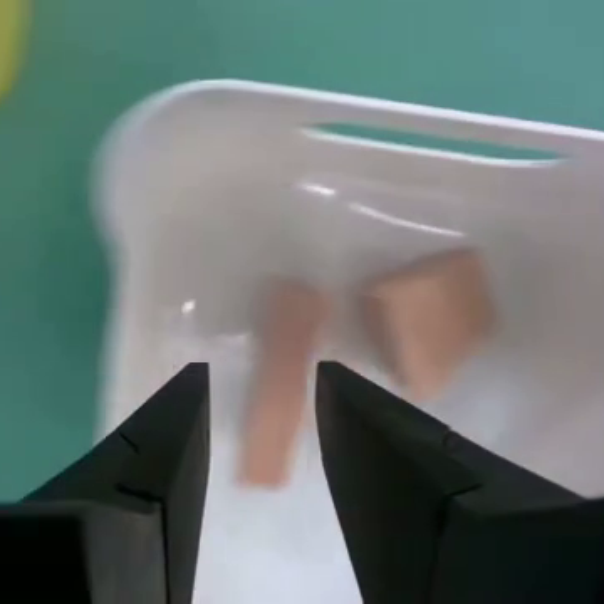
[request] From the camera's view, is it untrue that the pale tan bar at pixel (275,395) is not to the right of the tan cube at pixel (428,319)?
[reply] No.
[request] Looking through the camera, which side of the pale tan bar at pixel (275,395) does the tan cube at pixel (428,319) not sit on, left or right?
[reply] Left.
